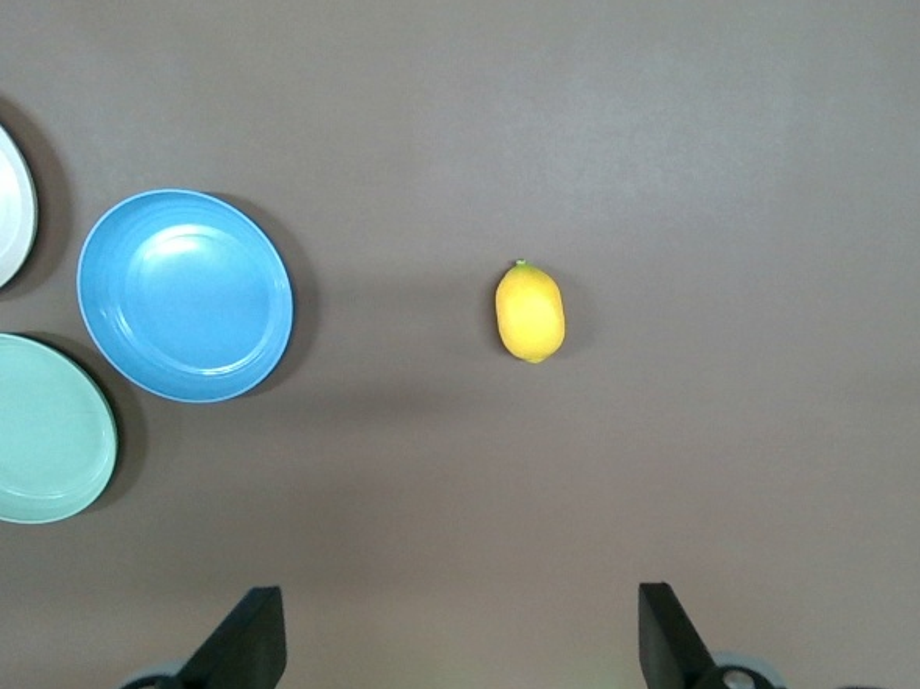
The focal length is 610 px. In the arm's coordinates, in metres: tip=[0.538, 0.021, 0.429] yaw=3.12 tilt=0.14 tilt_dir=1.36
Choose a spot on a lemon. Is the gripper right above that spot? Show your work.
Lemon: at (527, 296)
Spot straight below the gripper: (498, 328)
Error right in the picture ≈ 0.026 m
Error up in the picture ≈ 0.031 m
Picture right, in the arm's axes = (cos(yaw), sin(yaw)) = (cos(3.12), sin(3.12)) = (-1.000, 0.022)
Picture up, in the arm's axes = (-sin(yaw), cos(yaw)) = (-0.022, -1.000)
Move = error right × picture right + error up × picture up = 0.026 × (-1.000, 0.022) + 0.031 × (-0.022, -1.000) = (-0.027, -0.030) m
Goal = tip + move = (0.538, 0.021) + (-0.027, -0.030) = (0.511, -0.009) m
Distance to move = √((-0.027)² + (-0.030)²) = 0.040 m
Lined up (within 0.02 m)? 0.040 ≥ 0.02, so no
